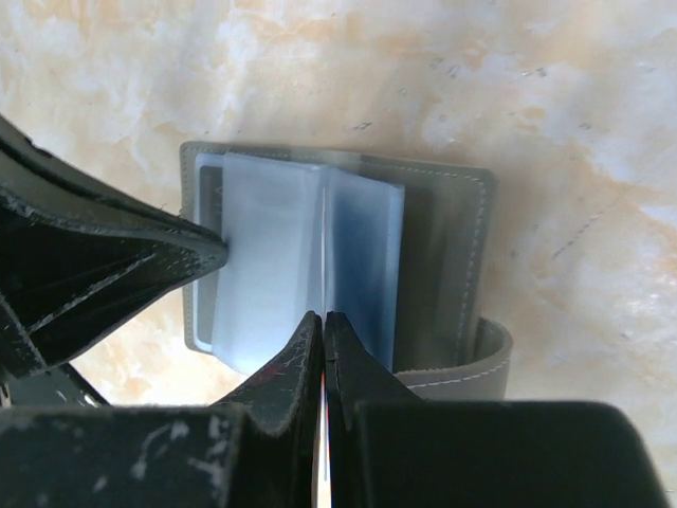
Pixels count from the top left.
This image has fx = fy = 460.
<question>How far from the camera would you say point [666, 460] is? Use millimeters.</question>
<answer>About 154 mm.</answer>
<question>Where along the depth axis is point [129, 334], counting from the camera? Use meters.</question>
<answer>About 0.264 m.</answer>
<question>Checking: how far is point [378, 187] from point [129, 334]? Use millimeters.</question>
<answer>About 186 mm.</answer>
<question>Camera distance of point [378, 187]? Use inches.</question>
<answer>About 6.1 in.</answer>
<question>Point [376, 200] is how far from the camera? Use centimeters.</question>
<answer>About 15.7 cm.</answer>
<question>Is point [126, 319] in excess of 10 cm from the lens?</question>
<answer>Yes.</answer>
